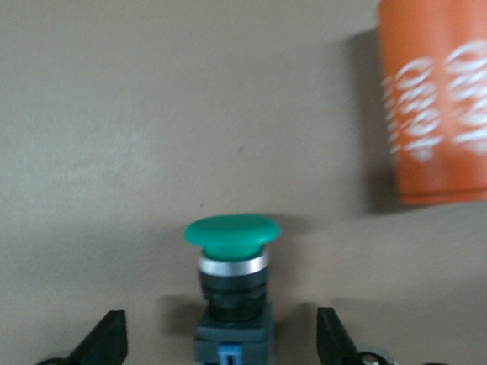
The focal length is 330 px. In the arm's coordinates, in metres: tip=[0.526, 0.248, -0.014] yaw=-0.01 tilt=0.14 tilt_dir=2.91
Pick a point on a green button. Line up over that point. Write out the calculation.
Green button: pixel (229, 238)
Where the gripper would land: (223, 316)
Offset right in the image ≈ 0.011 m
Offset up in the image ≈ 0.047 m
Image right, in the arm's axes = (cos(yaw), sin(yaw)) = (cos(-0.01), sin(-0.01)) = (1.000, -0.010)
Image up, in the arm's axes = (-sin(yaw), cos(yaw)) = (0.010, 1.000)
Move = offset right × image right + offset up × image up = 0.011 × (1.000, -0.010) + 0.047 × (0.010, 1.000) = (0.011, 0.047) m
Goal = tip + move = (0.526, 0.248) + (0.011, 0.047) = (0.537, 0.295) m
Length of the move = √(0.011² + 0.047²) = 0.048 m
Lined up to begin with (within 0.02 m)? 0.048 ≥ 0.02, so no
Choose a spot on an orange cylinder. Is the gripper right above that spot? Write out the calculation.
Orange cylinder: pixel (446, 36)
Where the gripper would land: (223, 316)
Offset right in the image ≈ 0.088 m
Offset up in the image ≈ 0.118 m
Image right, in the arm's axes = (cos(yaw), sin(yaw)) = (cos(-0.01), sin(-0.01)) = (1.000, -0.010)
Image up, in the arm's axes = (-sin(yaw), cos(yaw)) = (0.010, 1.000)
Move = offset right × image right + offset up × image up = 0.088 × (1.000, -0.010) + 0.118 × (0.010, 1.000) = (0.089, 0.117) m
Goal = tip + move = (0.526, 0.248) + (0.089, 0.117) = (0.615, 0.365) m
Length of the move = √(0.089² + 0.117²) = 0.147 m
Lined up (within 0.02 m)? 0.147 ≥ 0.02, so no
